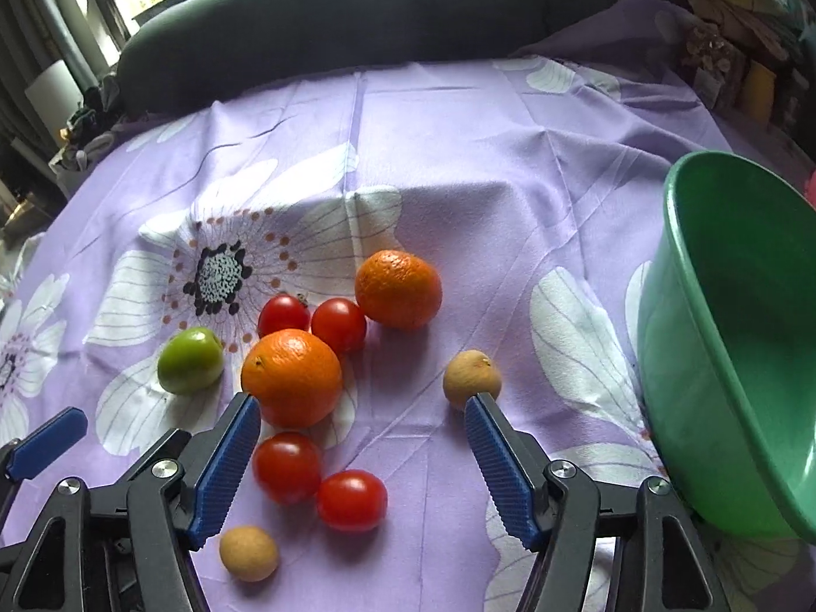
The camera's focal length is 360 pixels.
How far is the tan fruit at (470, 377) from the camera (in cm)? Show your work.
True span ≈ 2.5 cm
Opposite edges: (442, 387), (498, 368)
Span in pixels = √((498 - 442)² + (387 - 368)²) = 59 px
Distance = focal length × true span / span in pixels = 360 × 2.5 / 59 = 15.3 cm
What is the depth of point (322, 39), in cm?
41.2
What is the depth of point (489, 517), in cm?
11.3
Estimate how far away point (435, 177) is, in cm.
20.6
